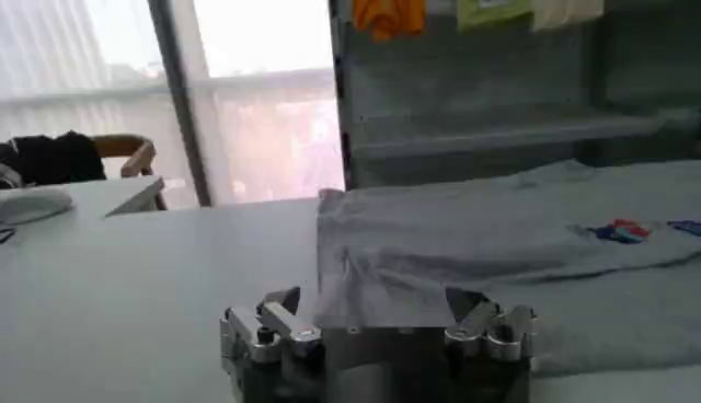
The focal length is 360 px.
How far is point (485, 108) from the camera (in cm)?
136.3
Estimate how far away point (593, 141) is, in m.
1.338
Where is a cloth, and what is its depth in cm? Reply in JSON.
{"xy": [392, 16], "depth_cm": 90.0}
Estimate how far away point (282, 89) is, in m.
1.540
